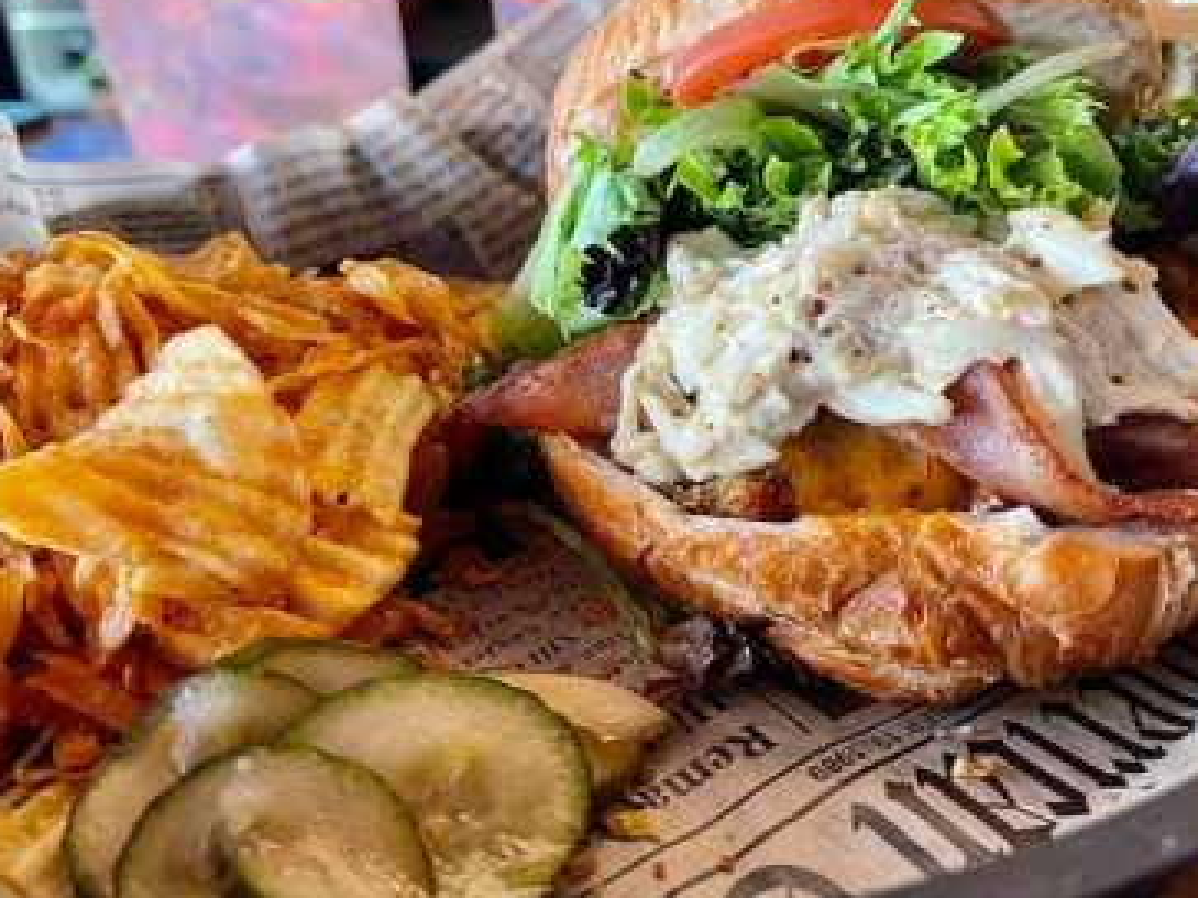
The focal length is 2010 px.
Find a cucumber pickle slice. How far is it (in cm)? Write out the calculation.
Pixel: (275, 850)
Opposite edges: (123, 853), (424, 850)
Span in pixels = sqrt((424 - 123)^2 + (853 - 850)^2) = 301 px
Actual span ≈ 4.0 cm
Depth = focal length * actual span / span in pixels = 2010 * 4.0 / 301 = 26.7 cm
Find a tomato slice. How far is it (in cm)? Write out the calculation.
Pixel: (816, 28)
Opposite edges: (671, 64), (981, 4)
Span in pixels = sqrt((981 - 671)^2 + (64 - 4)^2) = 316 px
Actual span ≈ 5.4 cm
Depth = focal length * actual span / span in pixels = 2010 * 5.4 / 316 = 34.3 cm
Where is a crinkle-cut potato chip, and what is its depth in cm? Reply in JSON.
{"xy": [169, 477], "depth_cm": 33.1}
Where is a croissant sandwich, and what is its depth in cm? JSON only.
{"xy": [932, 305], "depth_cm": 30.6}
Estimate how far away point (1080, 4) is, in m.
0.35
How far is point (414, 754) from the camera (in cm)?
28.5
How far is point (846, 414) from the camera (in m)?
0.31
